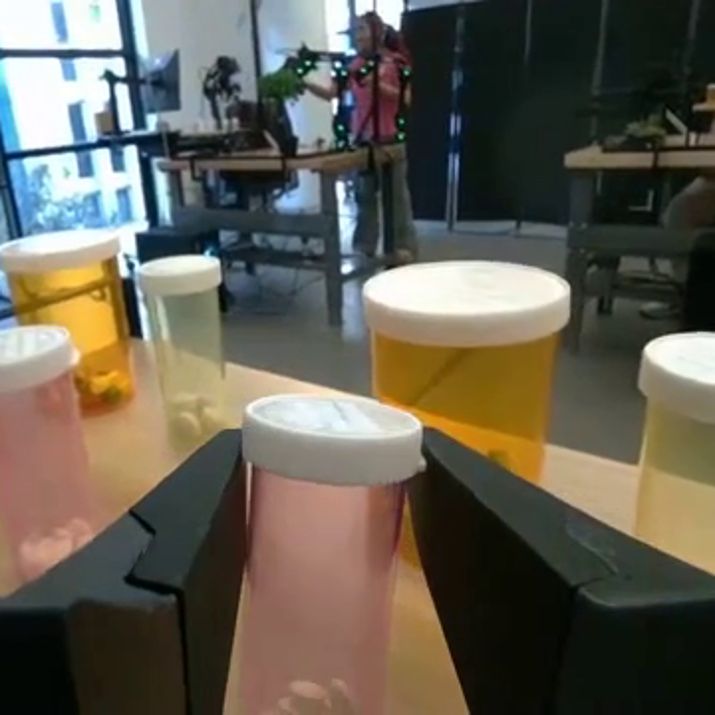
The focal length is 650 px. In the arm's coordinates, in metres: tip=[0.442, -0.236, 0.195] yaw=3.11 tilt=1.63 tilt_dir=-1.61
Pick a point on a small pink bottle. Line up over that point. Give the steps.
Small pink bottle: at (324, 557)
Where the gripper would land: (353, 704)
Offset right in the picture ~ -0.004 m
Offset up in the picture ~ -0.021 m, after correcting for the viewing angle (in raw pixels, the point is above the landing spot)
Picture right, in the arm's axes = (cos(yaw), sin(yaw)) = (cos(3.11), sin(3.11)) = (-1.000, 0.032)
Picture up, in the arm's axes = (-sin(yaw), cos(yaw)) = (-0.032, -1.000)
Move = offset right * picture right + offset up * picture up = -0.004 * (-1.000, 0.032) + (-0.021) * (-0.032, -1.000) = (0.005, 0.021) m
Target = tip + move = (0.442, -0.236) + (0.005, 0.021) = (0.447, -0.215) m
Length of the move = sqrt(0.005**2 + 0.021**2) = 0.022 m
Lined up before moving (within 0.02 m)? 0.022 >= 0.02, so no
